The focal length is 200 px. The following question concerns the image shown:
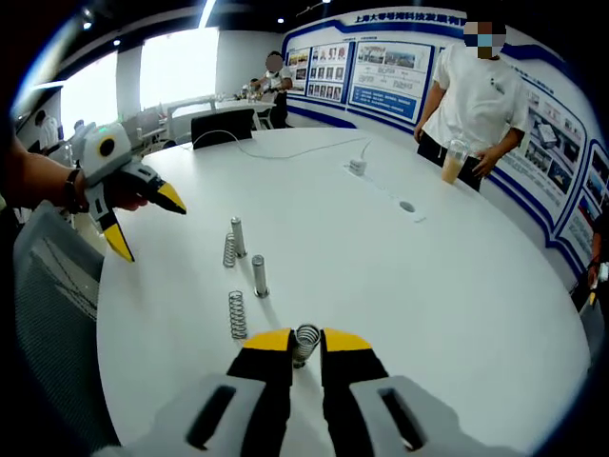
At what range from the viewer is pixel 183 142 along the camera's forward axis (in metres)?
1.311

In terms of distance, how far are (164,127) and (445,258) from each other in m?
4.658

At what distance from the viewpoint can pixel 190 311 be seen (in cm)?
18.5

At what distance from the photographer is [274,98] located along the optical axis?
2.054m

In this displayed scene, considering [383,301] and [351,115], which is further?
[351,115]

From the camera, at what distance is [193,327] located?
172 millimetres

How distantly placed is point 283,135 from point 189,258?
663mm

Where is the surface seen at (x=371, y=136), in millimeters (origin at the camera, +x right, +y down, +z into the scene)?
(346, -537, 962)

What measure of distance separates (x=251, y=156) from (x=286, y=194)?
0.779 feet

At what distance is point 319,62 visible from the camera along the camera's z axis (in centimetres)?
258.1

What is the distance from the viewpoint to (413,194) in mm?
466

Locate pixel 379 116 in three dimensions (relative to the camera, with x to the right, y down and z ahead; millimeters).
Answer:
(924, -1539, 2163)

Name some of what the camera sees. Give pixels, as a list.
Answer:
- spring [305, 344]

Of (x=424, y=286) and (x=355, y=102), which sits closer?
(x=424, y=286)

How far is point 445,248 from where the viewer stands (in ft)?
1.041

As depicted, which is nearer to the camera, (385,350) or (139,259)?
(385,350)

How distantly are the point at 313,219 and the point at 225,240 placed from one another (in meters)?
0.146

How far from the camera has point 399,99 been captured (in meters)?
1.798
